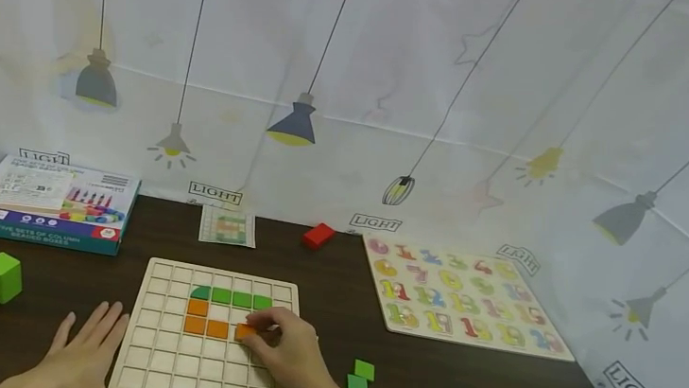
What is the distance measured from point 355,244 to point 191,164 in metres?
0.325

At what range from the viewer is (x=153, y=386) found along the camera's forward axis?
1.636 ft

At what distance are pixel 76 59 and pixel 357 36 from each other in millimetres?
394

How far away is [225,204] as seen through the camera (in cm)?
80.1

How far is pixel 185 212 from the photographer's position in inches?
30.32

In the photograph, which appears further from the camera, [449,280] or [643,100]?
[449,280]

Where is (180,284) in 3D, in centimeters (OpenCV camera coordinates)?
(-22.9, 14.2, 63.0)

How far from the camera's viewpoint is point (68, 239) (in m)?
0.605

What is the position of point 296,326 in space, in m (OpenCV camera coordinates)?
(-0.057, 0.172, 0.553)

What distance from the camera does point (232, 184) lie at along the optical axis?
30.28 inches

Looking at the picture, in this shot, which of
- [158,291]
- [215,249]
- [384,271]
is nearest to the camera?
[158,291]

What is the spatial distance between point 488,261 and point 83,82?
0.781 meters

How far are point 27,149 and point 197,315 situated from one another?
1.432ft

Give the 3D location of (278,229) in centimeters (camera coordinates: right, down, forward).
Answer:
(-11.5, 6.9, 81.1)

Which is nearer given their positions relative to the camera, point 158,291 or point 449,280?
point 158,291

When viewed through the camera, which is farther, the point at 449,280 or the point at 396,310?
the point at 449,280

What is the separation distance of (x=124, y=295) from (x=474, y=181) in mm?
572

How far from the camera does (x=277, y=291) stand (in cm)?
68.3

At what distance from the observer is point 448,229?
2.927 ft

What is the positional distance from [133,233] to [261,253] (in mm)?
209

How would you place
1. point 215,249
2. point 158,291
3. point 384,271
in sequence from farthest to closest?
point 384,271 → point 215,249 → point 158,291

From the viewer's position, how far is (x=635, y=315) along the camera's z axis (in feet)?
2.437

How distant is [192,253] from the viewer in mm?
692
